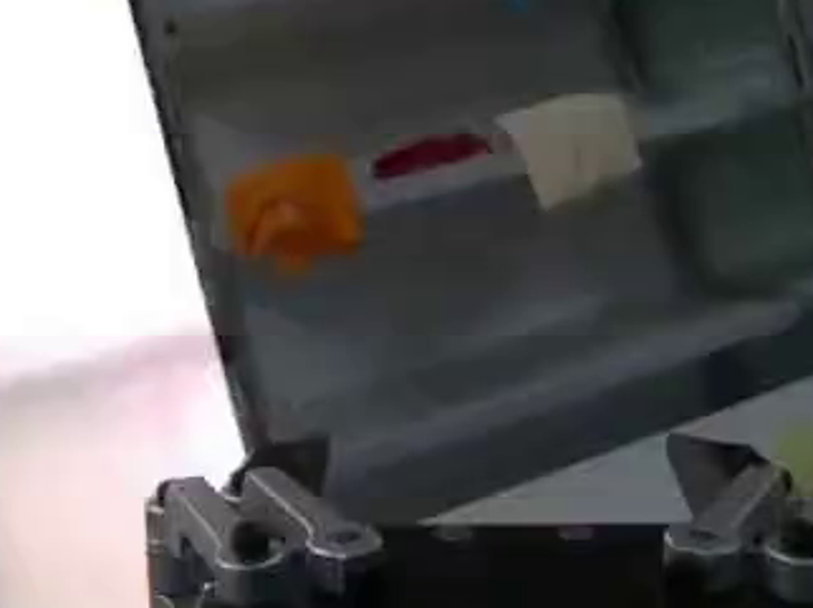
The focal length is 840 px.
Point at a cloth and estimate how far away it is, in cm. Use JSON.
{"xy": [574, 140], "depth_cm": 129.9}
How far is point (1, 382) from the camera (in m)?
1.62
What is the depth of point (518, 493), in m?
0.69
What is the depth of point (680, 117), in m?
1.39
